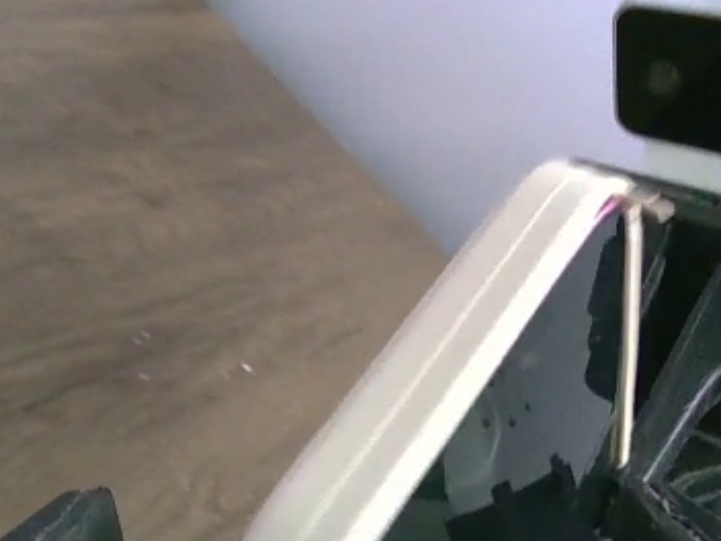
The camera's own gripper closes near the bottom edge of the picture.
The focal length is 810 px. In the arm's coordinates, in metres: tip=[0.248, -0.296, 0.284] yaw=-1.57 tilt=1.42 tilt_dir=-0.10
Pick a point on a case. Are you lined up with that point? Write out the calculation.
Case: at (375, 441)
Spot straight below the gripper: (367, 535)
Offset right in the picture ~ -0.011 m
Offset up in the picture ~ -0.004 m
Picture right, in the arm's axes = (cos(yaw), sin(yaw)) = (cos(-1.57), sin(-1.57)) = (0.001, -1.000)
Picture up, in the arm's axes = (-sin(yaw), cos(yaw)) = (1.000, 0.001)
Move = offset right * picture right + offset up * picture up = -0.011 * (0.001, -1.000) + (-0.004) * (1.000, 0.001) = (-0.004, 0.011) m
Goal = tip + move = (0.248, -0.296) + (-0.004, 0.011) = (0.244, -0.285) m
Length of the move = sqrt((-0.004)**2 + 0.011**2) = 0.012 m
Lined up (within 0.02 m)? 0.012 < 0.02, so yes
